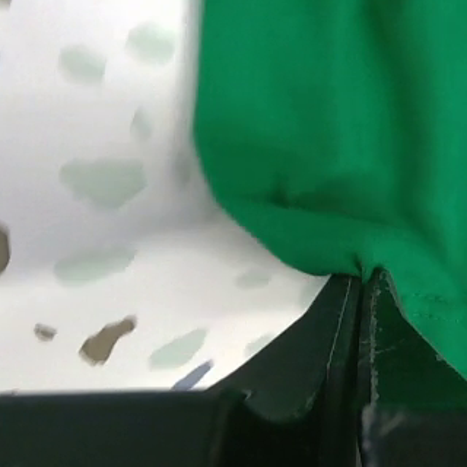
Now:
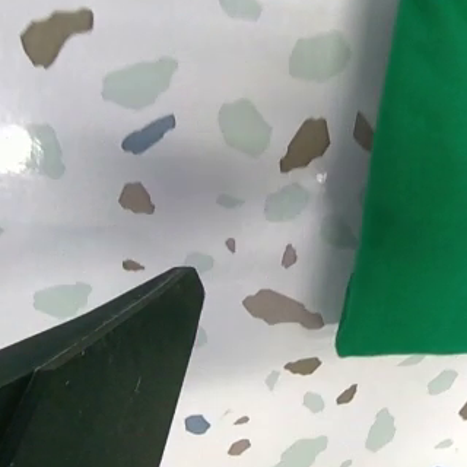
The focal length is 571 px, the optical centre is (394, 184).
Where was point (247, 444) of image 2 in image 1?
out of view
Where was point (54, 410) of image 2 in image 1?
on the gripper
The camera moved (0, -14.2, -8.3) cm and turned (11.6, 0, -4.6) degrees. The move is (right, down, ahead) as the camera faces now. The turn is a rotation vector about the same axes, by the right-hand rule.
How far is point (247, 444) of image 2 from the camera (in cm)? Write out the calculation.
Same point in image 1: out of view, so can't triangulate
Depth by eye ≈ 21.2 cm
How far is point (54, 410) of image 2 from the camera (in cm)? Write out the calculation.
Same point in image 1: it moves with the camera, so can't triangulate
Depth by eye ≈ 8.2 cm
